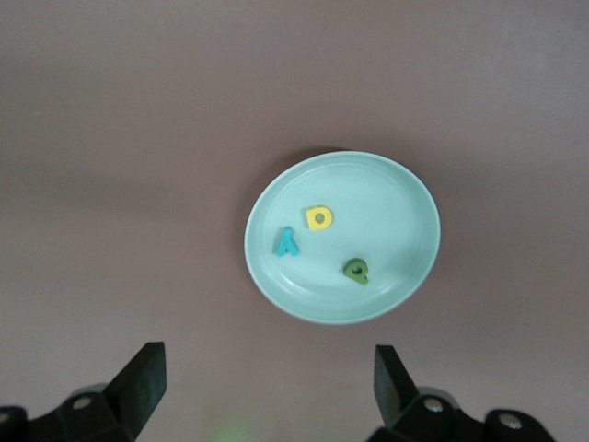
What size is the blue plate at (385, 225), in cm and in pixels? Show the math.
Physical span ≈ 19.6 cm
Edge pixels: (245, 237), (439, 237)
Span in the image = 439 − 245 = 194 px
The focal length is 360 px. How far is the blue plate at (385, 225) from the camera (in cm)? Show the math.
Distance = focal length × physical span ÷ span in the image = 360 × 19.6 ÷ 194 = 36.4 cm
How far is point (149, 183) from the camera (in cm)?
35.4
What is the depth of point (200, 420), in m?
0.510
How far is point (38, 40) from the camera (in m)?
0.298
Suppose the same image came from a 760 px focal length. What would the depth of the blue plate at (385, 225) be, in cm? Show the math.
Distance = focal length × physical span ÷ span in the image = 760 × 19.6 ÷ 194 = 76.8 cm
